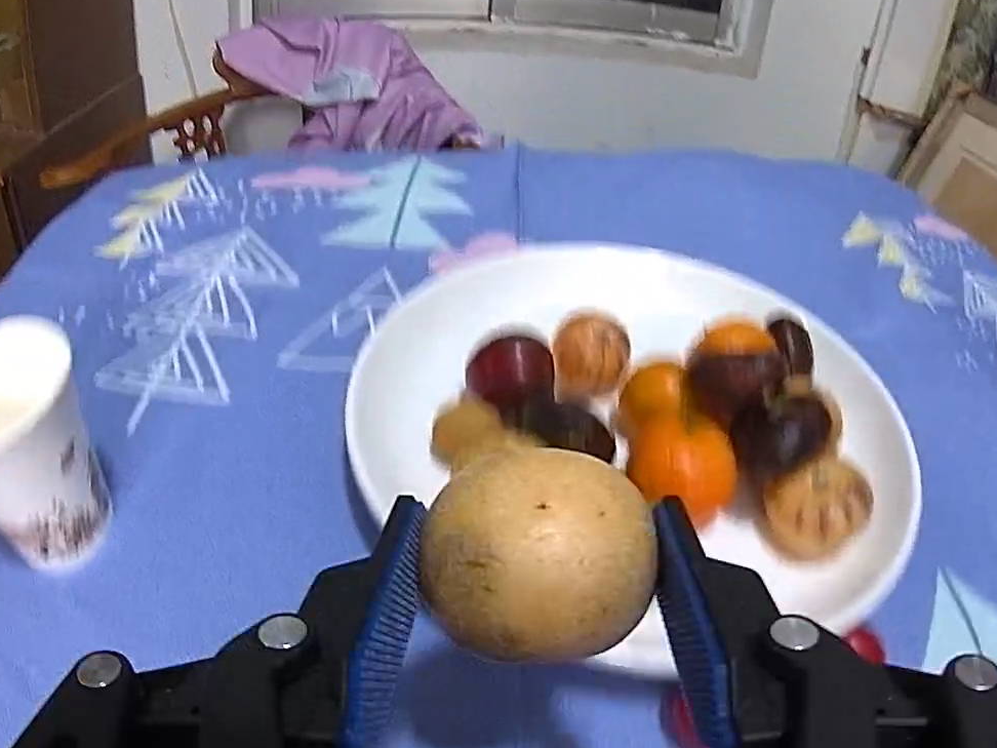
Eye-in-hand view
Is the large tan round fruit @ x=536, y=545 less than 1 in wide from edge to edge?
No
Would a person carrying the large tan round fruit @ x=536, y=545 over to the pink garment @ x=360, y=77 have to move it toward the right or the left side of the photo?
Left
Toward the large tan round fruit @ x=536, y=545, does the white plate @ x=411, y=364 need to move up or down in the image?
Down
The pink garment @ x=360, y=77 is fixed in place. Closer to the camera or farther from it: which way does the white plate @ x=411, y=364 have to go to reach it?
Farther
